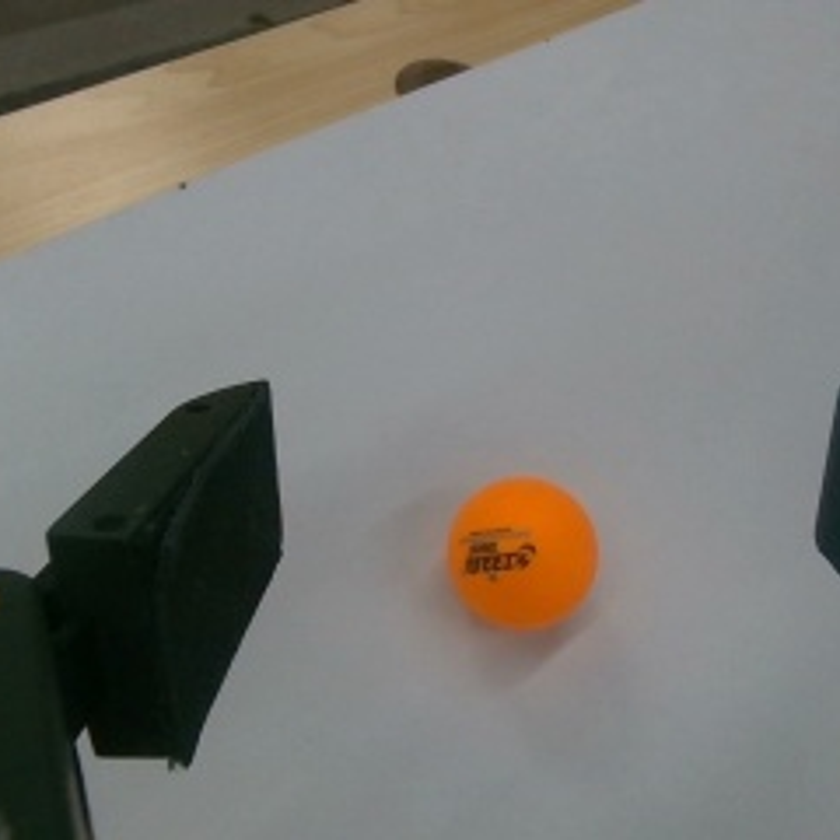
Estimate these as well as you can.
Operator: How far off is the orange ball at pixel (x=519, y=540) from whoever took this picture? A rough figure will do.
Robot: The depth is 19 cm.
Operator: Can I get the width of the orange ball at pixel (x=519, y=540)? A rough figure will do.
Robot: That'd be about 4 cm.
